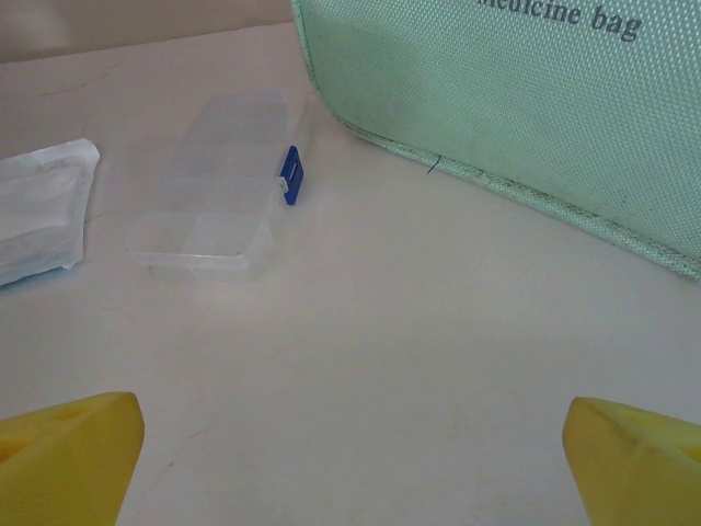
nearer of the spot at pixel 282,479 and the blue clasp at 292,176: the spot at pixel 282,479
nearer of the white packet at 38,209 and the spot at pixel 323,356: the spot at pixel 323,356
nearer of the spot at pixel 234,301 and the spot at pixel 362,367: the spot at pixel 362,367
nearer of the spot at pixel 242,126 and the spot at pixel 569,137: the spot at pixel 569,137
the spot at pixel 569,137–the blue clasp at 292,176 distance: 13 centimeters
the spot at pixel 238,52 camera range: 35 centimeters
